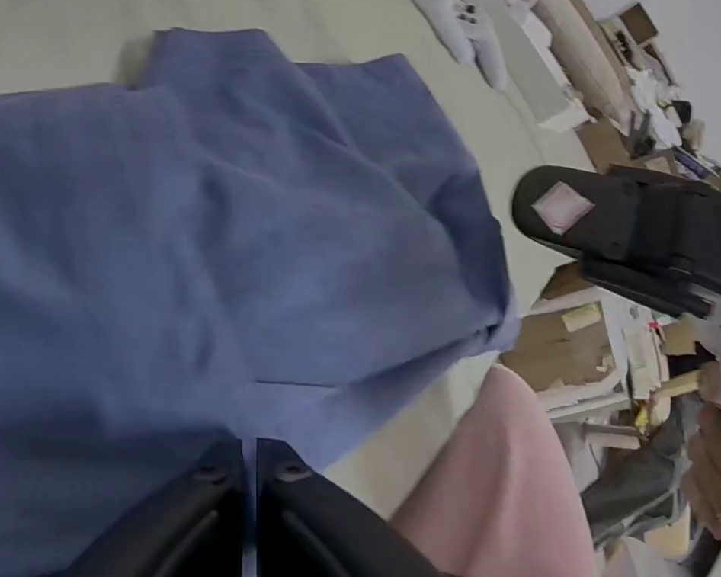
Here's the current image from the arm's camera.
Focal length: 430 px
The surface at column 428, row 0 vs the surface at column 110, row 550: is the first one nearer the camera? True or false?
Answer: False
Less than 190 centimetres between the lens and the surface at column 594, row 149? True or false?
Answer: True
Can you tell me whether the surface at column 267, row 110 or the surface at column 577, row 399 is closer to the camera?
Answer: The surface at column 267, row 110
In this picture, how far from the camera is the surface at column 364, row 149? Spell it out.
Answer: Twenty centimetres
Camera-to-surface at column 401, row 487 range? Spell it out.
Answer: Nineteen centimetres
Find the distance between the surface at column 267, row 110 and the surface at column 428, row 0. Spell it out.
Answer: Forty-one centimetres
